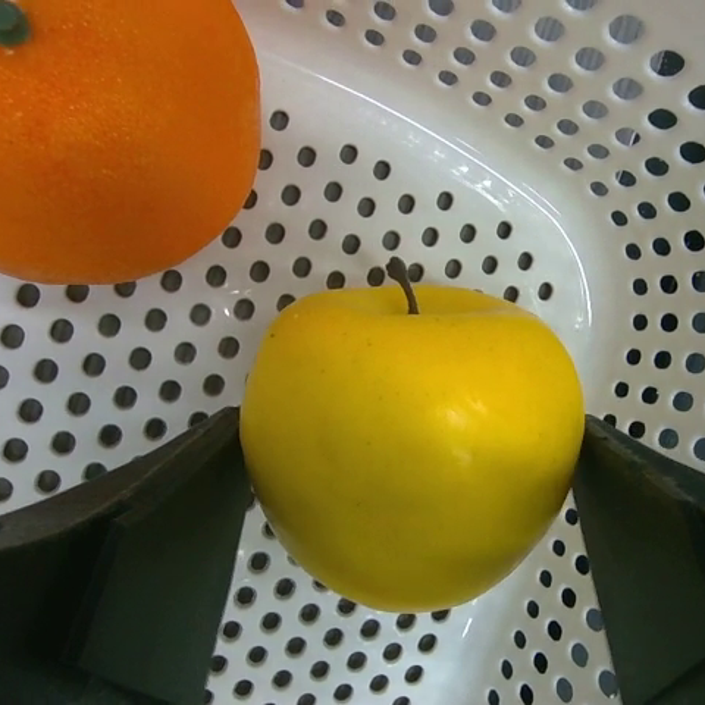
Sideways, where's the orange at x=99, y=132 compared to the fingertips (centimeters)? A rough figure will do. Say it as you would aloud.
=> left by five centimetres
Tell me the gap between the fingertips and the yellow fruit at x=407, y=411. Give it in centimeters. A rough figure will do. Say it as you would aloud.
=> five centimetres
Would moving the gripper 2 centimetres in its pointing direction leave it still before the orange at x=99, y=132? Reply YES or NO.
=> NO
